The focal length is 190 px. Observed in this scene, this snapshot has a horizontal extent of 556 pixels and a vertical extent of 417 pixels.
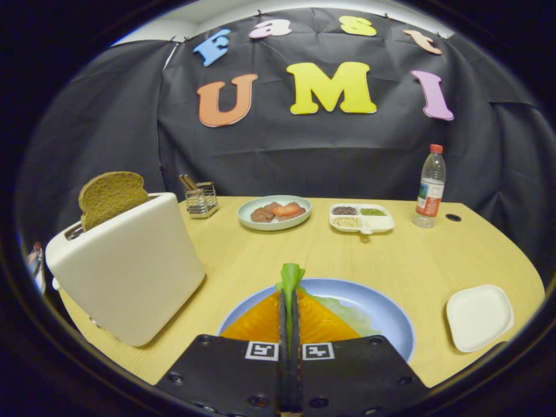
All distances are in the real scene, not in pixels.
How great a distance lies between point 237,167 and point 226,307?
0.71m

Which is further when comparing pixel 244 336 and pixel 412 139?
pixel 412 139

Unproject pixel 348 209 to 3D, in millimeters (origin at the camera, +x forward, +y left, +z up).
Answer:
(507, -200, -2)

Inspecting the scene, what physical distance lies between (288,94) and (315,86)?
0.12 meters

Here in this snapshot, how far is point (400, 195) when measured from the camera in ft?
2.21

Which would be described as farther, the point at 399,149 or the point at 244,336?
the point at 399,149

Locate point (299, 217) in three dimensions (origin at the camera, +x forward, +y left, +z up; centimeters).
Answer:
(45.2, -5.1, -2.5)

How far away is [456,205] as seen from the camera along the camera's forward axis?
0.46 metres

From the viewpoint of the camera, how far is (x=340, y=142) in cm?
66.9

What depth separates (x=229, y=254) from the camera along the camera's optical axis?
1.213ft

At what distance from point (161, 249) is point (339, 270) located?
275mm

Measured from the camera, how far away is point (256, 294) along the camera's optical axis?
0.21 metres

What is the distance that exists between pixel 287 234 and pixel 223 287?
214mm

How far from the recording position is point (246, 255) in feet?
1.19

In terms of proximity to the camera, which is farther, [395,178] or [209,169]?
[209,169]

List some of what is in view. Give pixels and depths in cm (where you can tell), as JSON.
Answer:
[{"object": "white tray", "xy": [478, 317]}, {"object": "orange bread", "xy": [269, 324], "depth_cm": 8.9}, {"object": "blue plate", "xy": [384, 315], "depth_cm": 15.5}, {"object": "leafy greens", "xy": [290, 275]}]

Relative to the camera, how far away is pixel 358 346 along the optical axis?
2.11 inches

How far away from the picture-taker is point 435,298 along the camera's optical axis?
6.56 inches
